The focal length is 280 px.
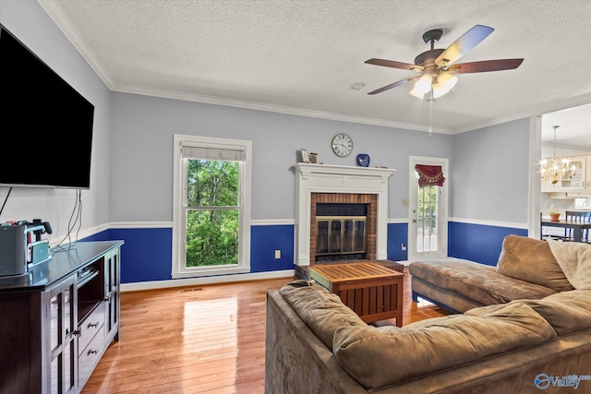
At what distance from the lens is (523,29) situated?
7.51 feet

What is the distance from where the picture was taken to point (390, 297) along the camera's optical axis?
2682 millimetres

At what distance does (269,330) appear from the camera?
151 cm

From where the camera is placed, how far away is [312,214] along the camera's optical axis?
14.6 feet

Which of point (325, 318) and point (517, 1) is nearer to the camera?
point (325, 318)

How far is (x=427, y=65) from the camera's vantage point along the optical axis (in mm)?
2357

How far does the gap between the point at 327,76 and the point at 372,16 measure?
3.63 feet

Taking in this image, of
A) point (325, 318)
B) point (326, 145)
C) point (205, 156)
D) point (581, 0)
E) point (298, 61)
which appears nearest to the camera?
point (325, 318)

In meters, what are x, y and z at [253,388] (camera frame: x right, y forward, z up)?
(-0.28, 1.89, -1.28)

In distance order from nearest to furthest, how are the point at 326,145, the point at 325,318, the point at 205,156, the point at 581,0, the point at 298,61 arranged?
the point at 325,318, the point at 581,0, the point at 298,61, the point at 205,156, the point at 326,145

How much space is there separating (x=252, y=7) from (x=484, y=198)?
490 cm

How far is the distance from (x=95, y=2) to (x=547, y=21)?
3415 millimetres

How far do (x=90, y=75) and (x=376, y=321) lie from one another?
3.75m

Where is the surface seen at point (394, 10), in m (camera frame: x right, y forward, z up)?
(0.73, 2.09, 1.38)

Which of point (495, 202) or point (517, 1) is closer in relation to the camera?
point (517, 1)

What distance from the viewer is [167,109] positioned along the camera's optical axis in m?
3.79

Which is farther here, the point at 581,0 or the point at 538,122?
the point at 538,122

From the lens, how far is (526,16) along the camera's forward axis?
2119mm

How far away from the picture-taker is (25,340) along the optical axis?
1274mm

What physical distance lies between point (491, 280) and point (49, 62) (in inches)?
162

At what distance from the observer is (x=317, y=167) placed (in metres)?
4.36

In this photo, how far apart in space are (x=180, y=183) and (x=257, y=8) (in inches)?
97.6

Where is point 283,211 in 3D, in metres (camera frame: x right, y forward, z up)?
(-0.18, 4.40, -0.23)
